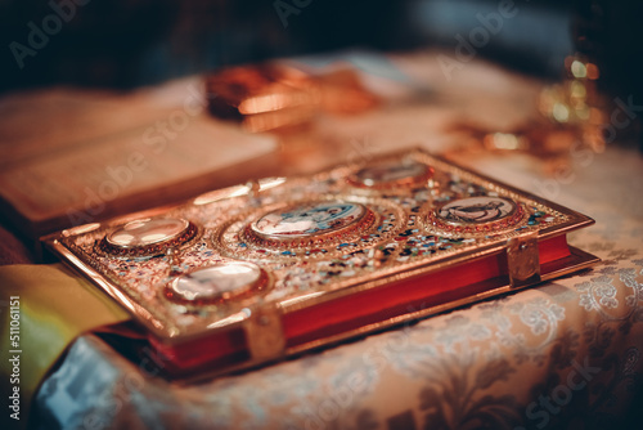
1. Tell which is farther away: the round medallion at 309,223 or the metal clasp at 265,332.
The round medallion
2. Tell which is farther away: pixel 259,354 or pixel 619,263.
Pixel 619,263
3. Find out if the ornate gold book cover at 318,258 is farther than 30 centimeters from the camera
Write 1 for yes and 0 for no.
1
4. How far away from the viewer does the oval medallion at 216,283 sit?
59.8 centimeters
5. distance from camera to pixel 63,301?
62.2 centimeters
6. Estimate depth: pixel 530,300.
63.5 centimeters
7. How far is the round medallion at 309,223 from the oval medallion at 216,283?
9.3 centimeters
